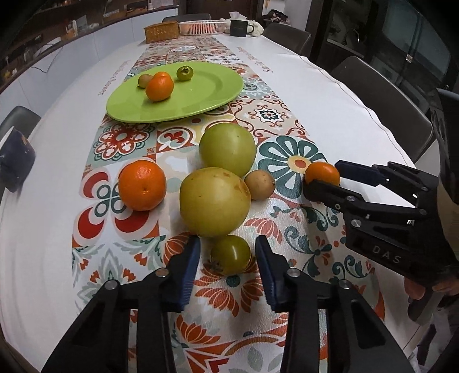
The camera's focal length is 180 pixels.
Query: Sorting the image centre and the orange at (142, 179) by x ascending, which comes first, the object or the centre?
Result: The object
Query: When swapping the orange at (142, 179) and the green tomato at (230, 253), which object travels toward the left of the frame: the orange at (142, 179) or the green tomato at (230, 253)?
Result: The green tomato
Query: Counting pixel rows from the top of the image, which of the green tomato at (230, 253) or the orange at (142, 179) has the higher row index?
Result: The green tomato
